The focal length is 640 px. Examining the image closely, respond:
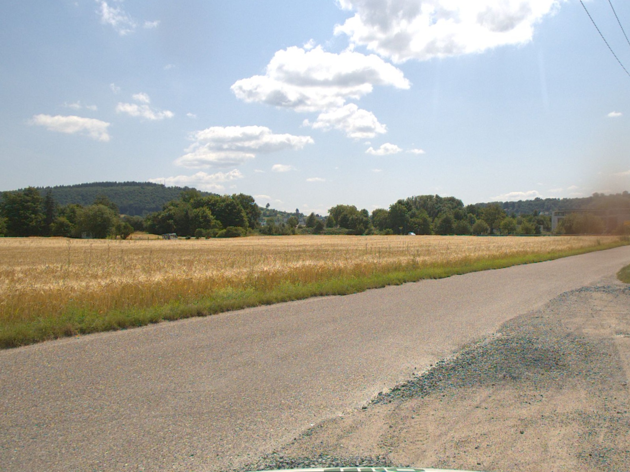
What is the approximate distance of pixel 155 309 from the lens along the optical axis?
33.4 ft

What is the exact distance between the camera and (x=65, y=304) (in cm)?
1043

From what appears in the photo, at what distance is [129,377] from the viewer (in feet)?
21.0

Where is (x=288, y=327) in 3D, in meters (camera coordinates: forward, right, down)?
(9.53, -0.40, 1.30)

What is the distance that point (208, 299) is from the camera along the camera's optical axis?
11.8 meters

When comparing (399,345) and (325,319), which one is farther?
(325,319)

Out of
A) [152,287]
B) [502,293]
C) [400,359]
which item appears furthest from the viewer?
[502,293]

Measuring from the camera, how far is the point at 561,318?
1048 cm

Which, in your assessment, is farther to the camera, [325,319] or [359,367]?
[325,319]

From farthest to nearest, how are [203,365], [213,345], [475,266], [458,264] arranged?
[458,264] > [475,266] > [213,345] > [203,365]

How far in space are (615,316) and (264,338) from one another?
20.4 ft

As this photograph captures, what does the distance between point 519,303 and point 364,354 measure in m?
6.37

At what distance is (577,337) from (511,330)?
3.81ft

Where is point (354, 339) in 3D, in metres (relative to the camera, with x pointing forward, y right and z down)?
(8.60, 0.54, 1.33)

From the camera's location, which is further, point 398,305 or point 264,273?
point 264,273

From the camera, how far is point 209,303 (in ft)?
36.3

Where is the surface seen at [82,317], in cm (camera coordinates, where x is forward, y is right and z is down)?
(913, -328, 110)

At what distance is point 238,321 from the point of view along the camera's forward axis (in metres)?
10.2

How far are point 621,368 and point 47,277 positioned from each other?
1014 cm

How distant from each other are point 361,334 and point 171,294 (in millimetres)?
4740

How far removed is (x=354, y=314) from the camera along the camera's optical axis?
1105cm

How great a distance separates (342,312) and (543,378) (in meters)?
5.35

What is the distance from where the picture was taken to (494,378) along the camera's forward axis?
646 cm
